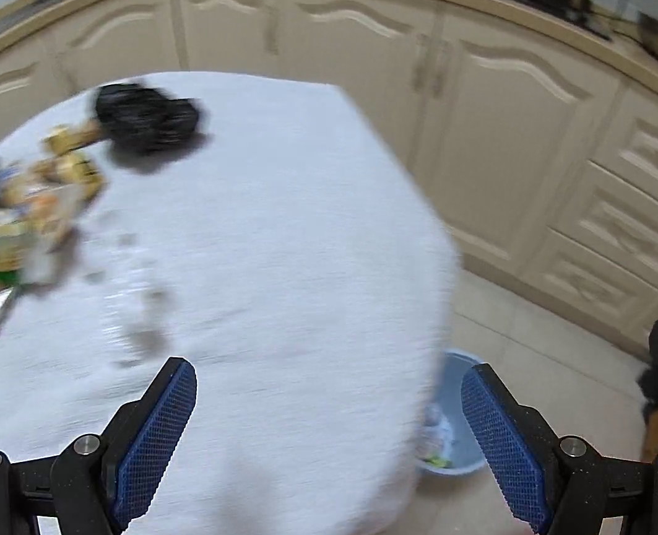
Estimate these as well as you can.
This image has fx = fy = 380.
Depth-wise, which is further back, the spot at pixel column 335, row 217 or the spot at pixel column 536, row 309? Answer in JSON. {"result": "spot at pixel column 536, row 309"}
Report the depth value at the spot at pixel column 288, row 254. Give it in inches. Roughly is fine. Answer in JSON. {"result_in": 10}
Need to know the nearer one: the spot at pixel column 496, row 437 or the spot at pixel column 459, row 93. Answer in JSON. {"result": "spot at pixel column 496, row 437"}
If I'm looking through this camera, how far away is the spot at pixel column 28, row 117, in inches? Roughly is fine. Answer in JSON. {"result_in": 27}
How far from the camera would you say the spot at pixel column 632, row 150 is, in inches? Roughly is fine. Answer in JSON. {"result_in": 25}
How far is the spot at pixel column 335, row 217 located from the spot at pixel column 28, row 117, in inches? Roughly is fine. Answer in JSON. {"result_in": 37}
